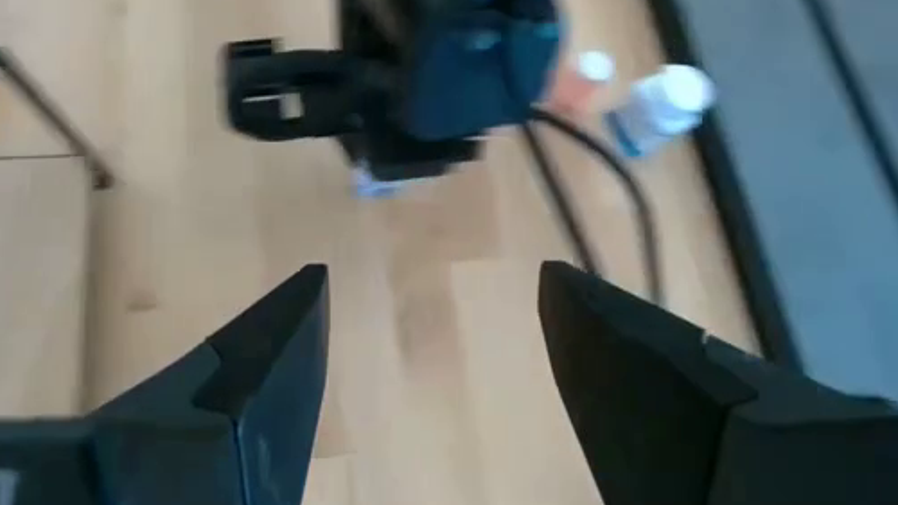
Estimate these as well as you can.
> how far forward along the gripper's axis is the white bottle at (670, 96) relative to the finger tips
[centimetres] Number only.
33.5
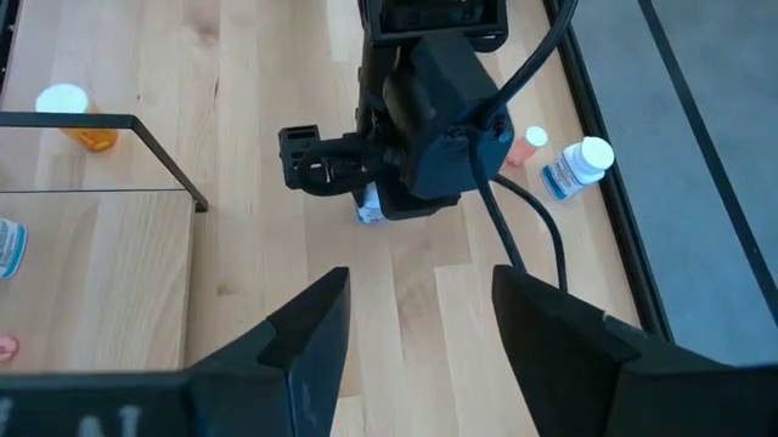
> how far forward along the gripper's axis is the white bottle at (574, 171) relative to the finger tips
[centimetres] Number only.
34.6
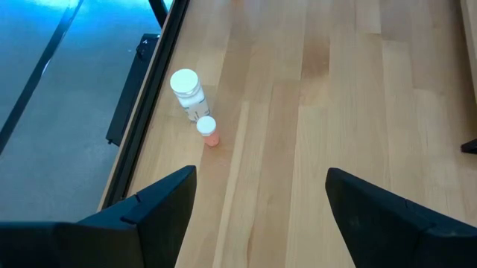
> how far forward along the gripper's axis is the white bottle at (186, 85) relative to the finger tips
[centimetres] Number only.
23.5
